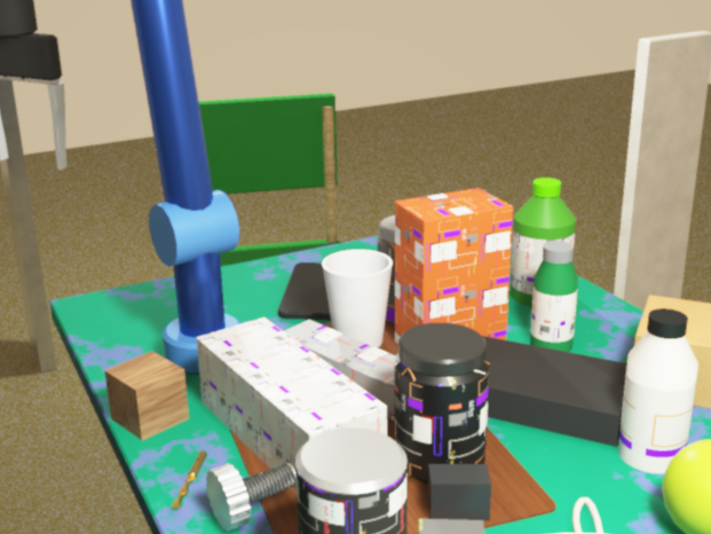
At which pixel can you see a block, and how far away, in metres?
(459, 492), 0.727 metres

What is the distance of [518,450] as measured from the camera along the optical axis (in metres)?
0.829

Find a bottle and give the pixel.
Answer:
(536, 230)

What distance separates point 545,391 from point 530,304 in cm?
25.4

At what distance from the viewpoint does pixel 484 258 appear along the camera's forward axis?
94.3 cm

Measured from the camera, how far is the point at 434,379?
0.740 metres

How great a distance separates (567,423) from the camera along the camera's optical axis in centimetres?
84.1

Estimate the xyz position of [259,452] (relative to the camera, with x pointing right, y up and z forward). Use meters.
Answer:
(-0.083, -0.159, 0.814)

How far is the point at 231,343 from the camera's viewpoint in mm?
864

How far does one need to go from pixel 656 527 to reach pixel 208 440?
38.1 centimetres

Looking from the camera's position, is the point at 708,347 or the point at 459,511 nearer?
the point at 459,511

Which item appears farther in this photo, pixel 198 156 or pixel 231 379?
pixel 198 156

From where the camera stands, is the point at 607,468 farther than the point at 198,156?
No

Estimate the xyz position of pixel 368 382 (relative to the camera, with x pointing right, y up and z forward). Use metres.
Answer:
(0.012, -0.107, 0.880)

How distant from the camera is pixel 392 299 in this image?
103.6 cm

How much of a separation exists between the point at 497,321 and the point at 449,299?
0.218 ft

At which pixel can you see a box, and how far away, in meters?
(555, 390), 0.855 meters

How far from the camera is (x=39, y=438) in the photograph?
8.167ft

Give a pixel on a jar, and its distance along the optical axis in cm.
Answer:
(441,397), 74.2 cm

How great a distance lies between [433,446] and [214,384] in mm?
221

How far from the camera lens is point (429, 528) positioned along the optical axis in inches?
26.64
